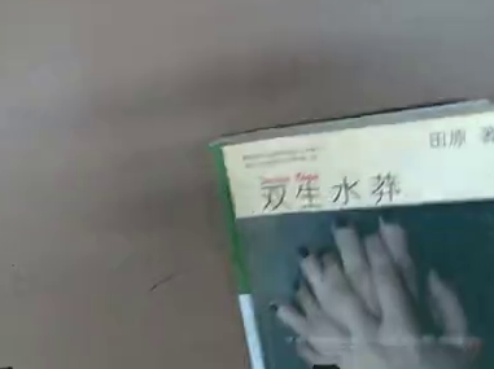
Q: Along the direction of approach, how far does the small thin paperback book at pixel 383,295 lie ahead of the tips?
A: 17.0 cm
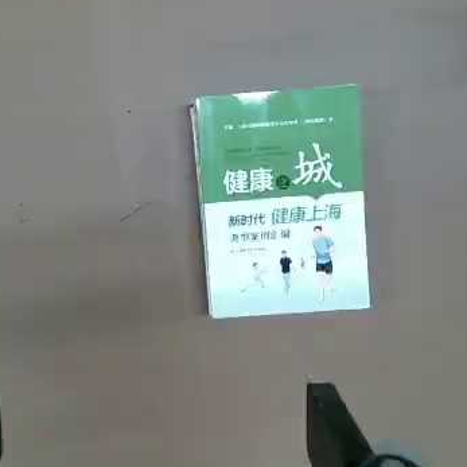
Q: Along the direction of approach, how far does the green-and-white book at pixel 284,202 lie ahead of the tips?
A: 40.7 cm
